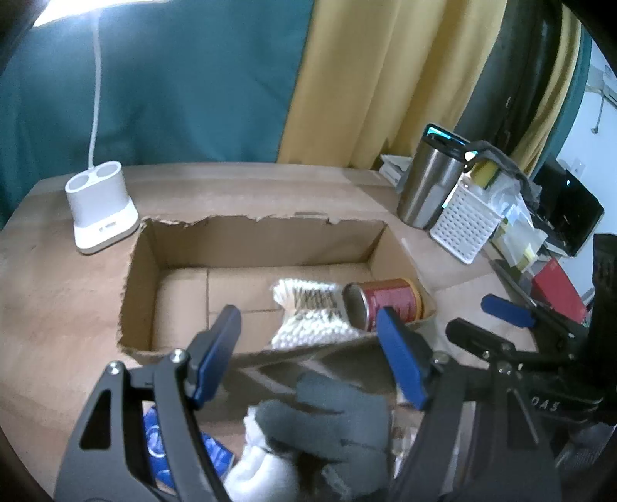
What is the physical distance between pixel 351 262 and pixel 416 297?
10.8 cm

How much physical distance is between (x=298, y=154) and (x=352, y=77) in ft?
0.651

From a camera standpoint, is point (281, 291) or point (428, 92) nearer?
point (281, 291)

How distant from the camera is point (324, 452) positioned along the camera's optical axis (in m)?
0.109

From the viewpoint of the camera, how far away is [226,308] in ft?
0.348

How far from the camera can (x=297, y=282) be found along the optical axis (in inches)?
8.68

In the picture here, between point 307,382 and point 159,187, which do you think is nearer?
point 307,382

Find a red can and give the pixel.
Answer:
[390,301]

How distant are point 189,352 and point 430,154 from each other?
388 mm

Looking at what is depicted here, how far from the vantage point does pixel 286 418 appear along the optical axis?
12.3 cm

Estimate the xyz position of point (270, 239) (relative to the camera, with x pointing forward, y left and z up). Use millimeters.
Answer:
(235, 37, 11)

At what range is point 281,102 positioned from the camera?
369 mm

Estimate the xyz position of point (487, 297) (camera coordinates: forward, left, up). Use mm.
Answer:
(175, -171, -45)

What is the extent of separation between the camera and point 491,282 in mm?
340

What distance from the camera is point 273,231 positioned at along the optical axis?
22.8cm

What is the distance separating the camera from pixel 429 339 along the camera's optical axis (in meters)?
0.240

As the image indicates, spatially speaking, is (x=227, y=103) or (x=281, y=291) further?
(x=227, y=103)

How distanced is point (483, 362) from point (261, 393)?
27.9 cm
